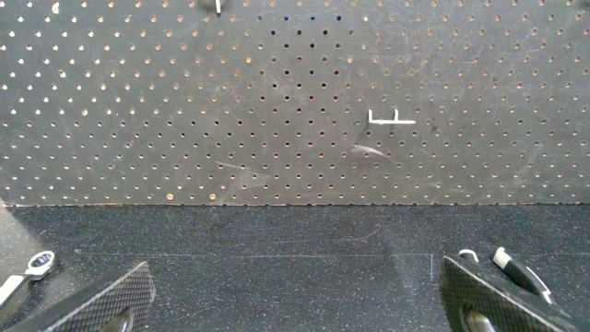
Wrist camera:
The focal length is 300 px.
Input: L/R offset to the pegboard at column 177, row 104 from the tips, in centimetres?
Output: left: 13.5
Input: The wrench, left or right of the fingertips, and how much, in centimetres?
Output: left: 25.1
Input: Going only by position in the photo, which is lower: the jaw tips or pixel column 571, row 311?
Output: pixel column 571, row 311
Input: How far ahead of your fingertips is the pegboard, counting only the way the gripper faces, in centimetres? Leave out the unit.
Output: 23.7
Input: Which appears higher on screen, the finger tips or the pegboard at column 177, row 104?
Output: the pegboard at column 177, row 104
